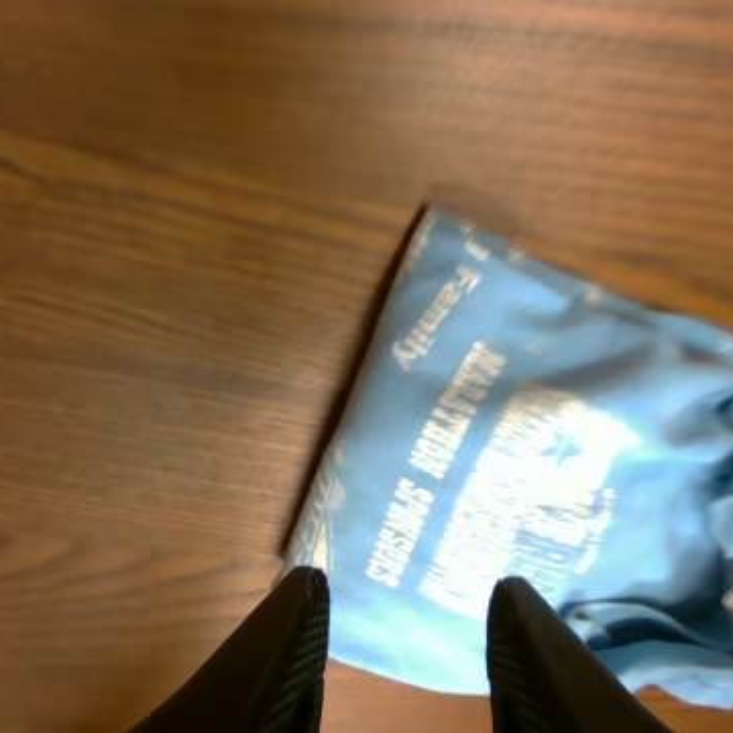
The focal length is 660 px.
Teleop check — nudging the hand 50mm forward, would it still be short of the blue cloth located at (585,446)?
Answer: Yes
By how much, and which way, is the blue cloth located at (585,446) off to the side of the gripper? Answer in mm. Roughly is fine. Use a full sentence.
Answer: Taken left-right from the claw, the blue cloth located at (585,446) is located 59mm to the right.
